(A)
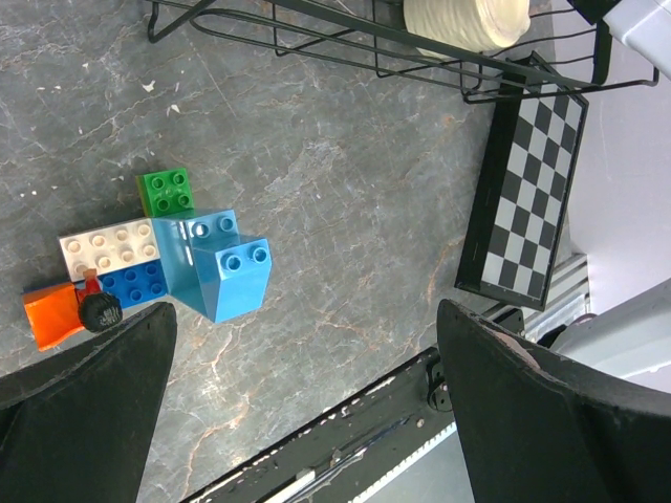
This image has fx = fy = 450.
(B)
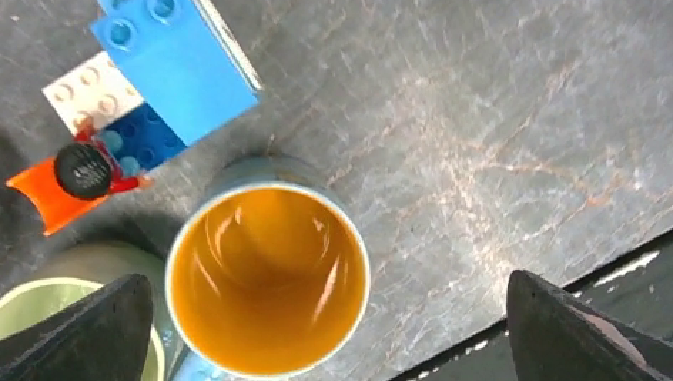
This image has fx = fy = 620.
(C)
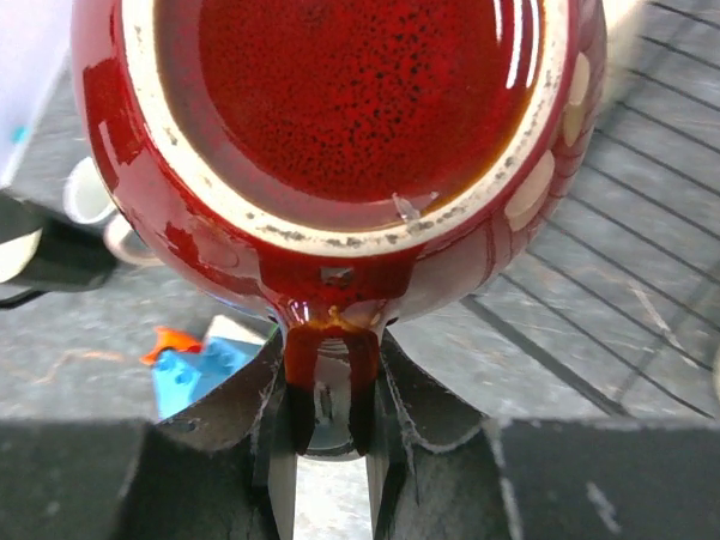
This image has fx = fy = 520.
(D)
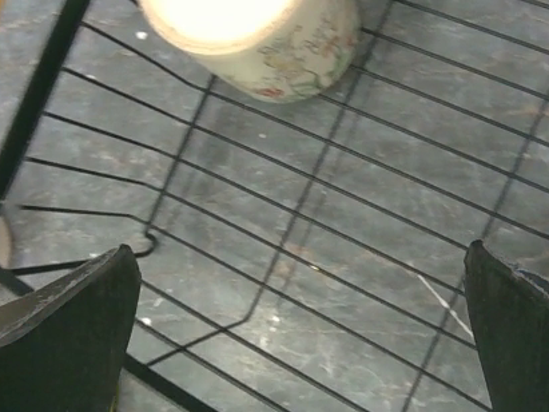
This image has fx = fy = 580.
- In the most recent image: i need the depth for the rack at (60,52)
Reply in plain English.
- Roughly 305 mm from the viewpoint.
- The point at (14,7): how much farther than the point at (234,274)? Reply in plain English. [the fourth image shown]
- 89 mm.
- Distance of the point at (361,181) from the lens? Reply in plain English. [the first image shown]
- The camera is 486 mm from the point at (361,181).
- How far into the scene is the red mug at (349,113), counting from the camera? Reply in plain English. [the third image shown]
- Depth: 75 mm.
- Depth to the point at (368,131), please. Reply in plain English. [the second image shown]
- Its depth is about 363 mm.
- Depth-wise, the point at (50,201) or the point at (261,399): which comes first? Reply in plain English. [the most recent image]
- That's the point at (261,399).
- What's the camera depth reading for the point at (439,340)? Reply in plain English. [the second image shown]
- It's about 388 mm away.
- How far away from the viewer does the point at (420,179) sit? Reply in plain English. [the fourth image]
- Roughly 379 mm from the viewpoint.
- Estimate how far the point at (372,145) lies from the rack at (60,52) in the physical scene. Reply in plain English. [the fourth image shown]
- My estimate is 203 mm.
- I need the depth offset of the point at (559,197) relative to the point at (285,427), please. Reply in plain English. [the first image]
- The point at (559,197) sits 197 mm further back.
